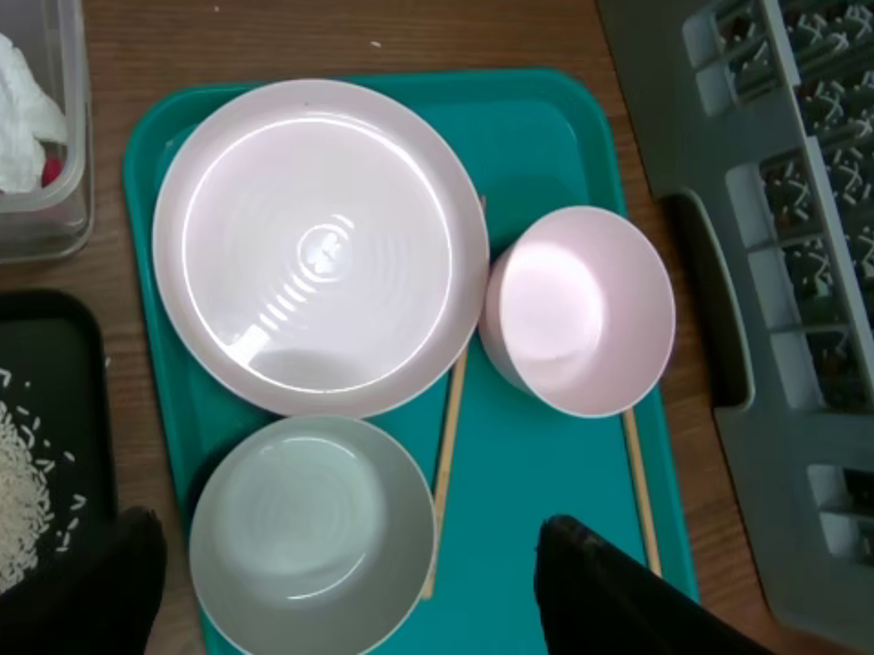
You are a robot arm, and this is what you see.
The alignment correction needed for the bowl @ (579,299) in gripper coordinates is 14.5cm right and 7.8cm down.
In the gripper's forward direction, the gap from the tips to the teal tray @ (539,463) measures 22.5cm.
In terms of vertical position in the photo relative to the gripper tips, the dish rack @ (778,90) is further up.
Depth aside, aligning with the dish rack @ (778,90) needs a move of 23.9cm right and 4.8cm up.
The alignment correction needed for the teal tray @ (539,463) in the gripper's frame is 11.7cm right and 16.7cm down.
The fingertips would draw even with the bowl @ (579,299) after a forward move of 27.9cm.
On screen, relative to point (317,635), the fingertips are higher.
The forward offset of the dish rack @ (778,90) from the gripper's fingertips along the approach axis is 28.4cm.
